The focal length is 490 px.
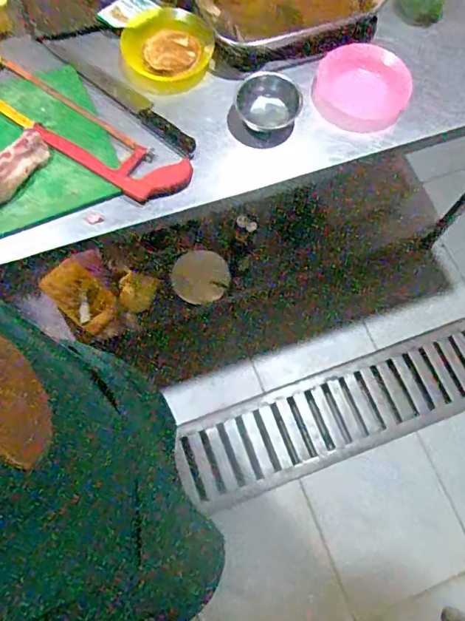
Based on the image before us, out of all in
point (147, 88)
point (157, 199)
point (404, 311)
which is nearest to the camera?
point (157, 199)

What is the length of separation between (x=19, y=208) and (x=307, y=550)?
1.159 meters

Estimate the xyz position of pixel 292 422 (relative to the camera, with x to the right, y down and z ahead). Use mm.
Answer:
(189, 350, 1543)

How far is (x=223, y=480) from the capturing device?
1470mm

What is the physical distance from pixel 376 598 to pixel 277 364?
2.266ft

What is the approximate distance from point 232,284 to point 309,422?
64.8 cm

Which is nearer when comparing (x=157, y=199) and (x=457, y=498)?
(x=157, y=199)

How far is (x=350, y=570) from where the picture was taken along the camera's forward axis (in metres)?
1.342

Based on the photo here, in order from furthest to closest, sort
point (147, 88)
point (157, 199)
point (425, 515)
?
point (425, 515) > point (147, 88) > point (157, 199)

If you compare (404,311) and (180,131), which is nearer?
(180,131)

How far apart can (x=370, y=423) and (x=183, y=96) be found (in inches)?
43.57

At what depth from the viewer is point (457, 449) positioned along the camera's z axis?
1495mm

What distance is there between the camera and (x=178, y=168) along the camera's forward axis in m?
0.859

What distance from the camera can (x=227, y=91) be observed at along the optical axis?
2.948ft

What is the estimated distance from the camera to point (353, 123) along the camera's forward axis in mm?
913

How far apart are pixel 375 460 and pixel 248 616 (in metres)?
0.566

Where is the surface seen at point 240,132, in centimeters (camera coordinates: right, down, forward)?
(1.4, -32.0, 88.9)

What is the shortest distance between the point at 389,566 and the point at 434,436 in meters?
0.401

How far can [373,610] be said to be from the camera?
127.7cm

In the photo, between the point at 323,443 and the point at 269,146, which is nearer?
the point at 269,146

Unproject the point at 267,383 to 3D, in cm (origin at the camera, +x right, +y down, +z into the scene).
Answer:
(11.1, 23.0, 155.9)

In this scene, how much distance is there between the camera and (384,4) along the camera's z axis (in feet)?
3.099

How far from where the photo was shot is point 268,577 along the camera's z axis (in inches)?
54.75
